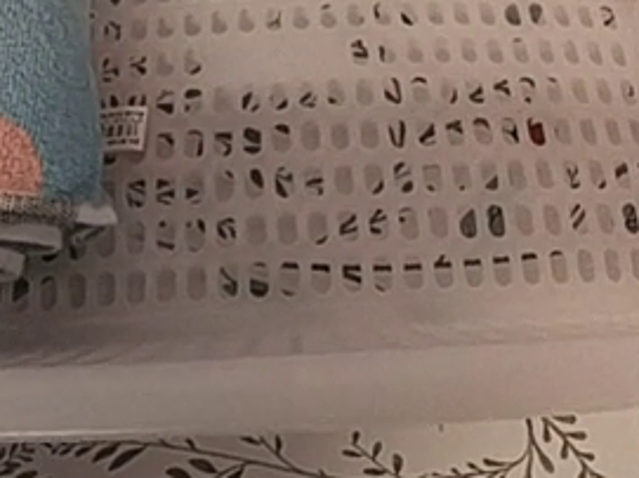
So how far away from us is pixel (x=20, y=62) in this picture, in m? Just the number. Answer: 0.204
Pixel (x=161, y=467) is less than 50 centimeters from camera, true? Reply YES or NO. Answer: YES.
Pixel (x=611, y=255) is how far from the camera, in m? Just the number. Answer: 0.257
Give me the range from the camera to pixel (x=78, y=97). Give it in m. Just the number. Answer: 0.216
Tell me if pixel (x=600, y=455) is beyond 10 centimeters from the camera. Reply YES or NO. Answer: YES.
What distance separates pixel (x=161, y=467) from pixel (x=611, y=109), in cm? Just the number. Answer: 19.5
